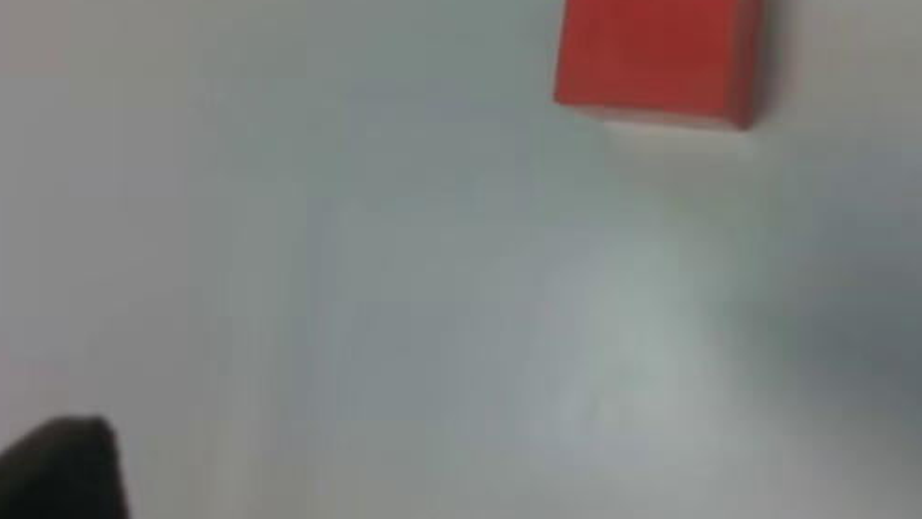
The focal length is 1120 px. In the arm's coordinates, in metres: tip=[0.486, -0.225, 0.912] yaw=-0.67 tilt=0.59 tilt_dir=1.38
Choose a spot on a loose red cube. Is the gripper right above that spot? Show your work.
Loose red cube: pixel (658, 28)
Spot straight below the gripper: (752, 376)
Gap right in the image: about -0.016 m
Gap up in the image: about 0.080 m
Image right, in the arm's axes = (cos(yaw), sin(yaw)) = (cos(-0.67), sin(-0.67)) = (0.784, -0.621)
Image up, in the arm's axes = (-sin(yaw), cos(yaw)) = (0.621, 0.784)
Move = gap right * image right + gap up * image up = -0.016 * (0.784, -0.621) + 0.080 * (0.621, 0.784) = (0.037, 0.073) m
New position = tip + move = (0.486, -0.225) + (0.037, 0.073) = (0.523, -0.152) m
Length of the move = sqrt(0.037^2 + 0.073^2) = 0.082 m
Lined up (within 0.02 m)? 0.082 >= 0.02, so no
